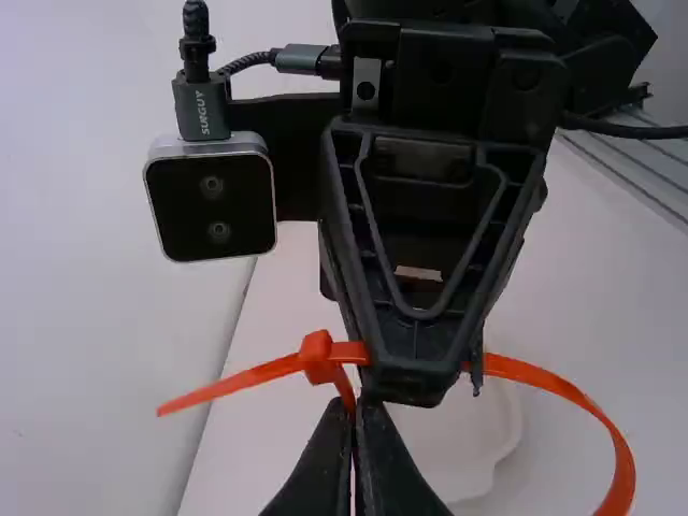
Along the viewing direction, how far away is the surface at (316, 436)?
[A] 40 millimeters [B] 125 millimeters [C] 71 millimeters
C
quick check: the surface at (430, 401) or the surface at (406, 36) closer to cam?
[A] the surface at (406, 36) [B] the surface at (430, 401)
B
Is the surface at (611, 61) nearer the camera than the surface at (44, 241), or is it the reverse?
[A] the surface at (44, 241) [B] the surface at (611, 61)
B
depth from camera for the surface at (405, 197)
[A] 12 millimeters [B] 57 millimeters [C] 124 millimeters [D] 26 millimeters
C
How long would a straight line from the surface at (405, 197) to the surface at (406, 36) be?
[A] 48 millimeters [B] 99 millimeters [C] 204 millimeters [D] 420 millimeters
A
Now find how far the surface at (316, 436) is from the surface at (648, 473).
[A] 130 millimeters [B] 224 millimeters [C] 670 millimeters [D] 388 millimeters
D
From where this photo was taken, how far away is the surface at (648, 473)?
[A] 167 millimeters [B] 336 millimeters
B
